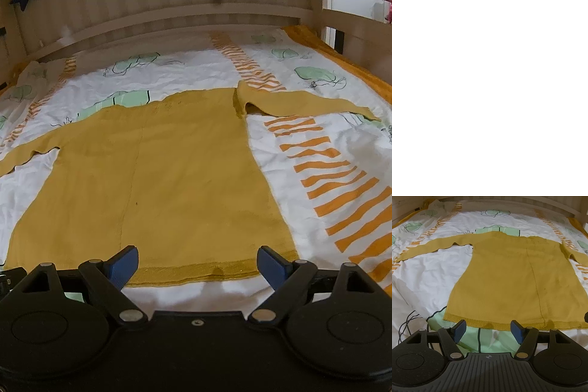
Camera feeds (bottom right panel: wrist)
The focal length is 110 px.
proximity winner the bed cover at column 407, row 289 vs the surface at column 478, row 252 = bed cover at column 407, row 289
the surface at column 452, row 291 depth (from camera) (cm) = 25.0
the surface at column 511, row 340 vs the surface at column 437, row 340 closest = surface at column 437, row 340
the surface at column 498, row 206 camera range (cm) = 84.2
